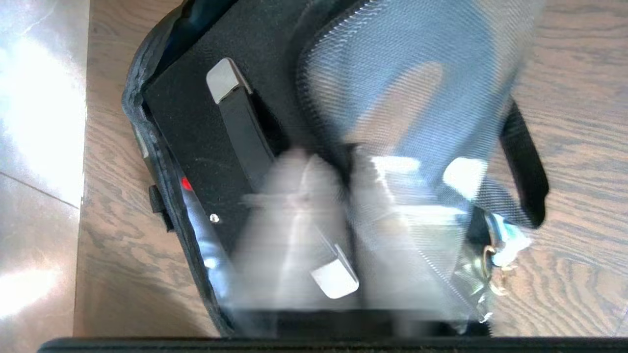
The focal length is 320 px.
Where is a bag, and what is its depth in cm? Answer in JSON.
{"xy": [345, 96], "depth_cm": 17.2}
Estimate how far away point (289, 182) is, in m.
0.209
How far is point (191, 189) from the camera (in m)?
0.273
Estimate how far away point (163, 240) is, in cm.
49.5
